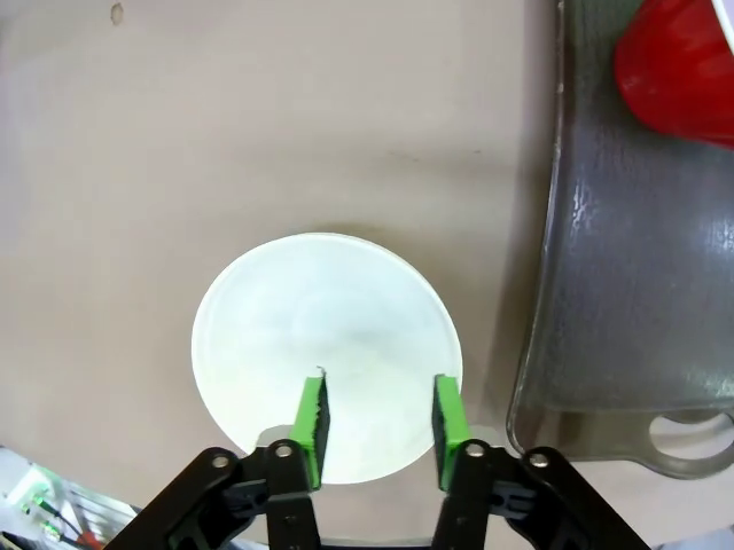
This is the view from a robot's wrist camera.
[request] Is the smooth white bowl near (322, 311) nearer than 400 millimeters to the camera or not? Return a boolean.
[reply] true
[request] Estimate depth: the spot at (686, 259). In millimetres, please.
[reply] 180
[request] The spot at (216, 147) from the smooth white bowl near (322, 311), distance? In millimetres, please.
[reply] 97
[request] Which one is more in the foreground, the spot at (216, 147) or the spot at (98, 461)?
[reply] spot at (216, 147)
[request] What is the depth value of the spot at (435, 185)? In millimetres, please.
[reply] 186
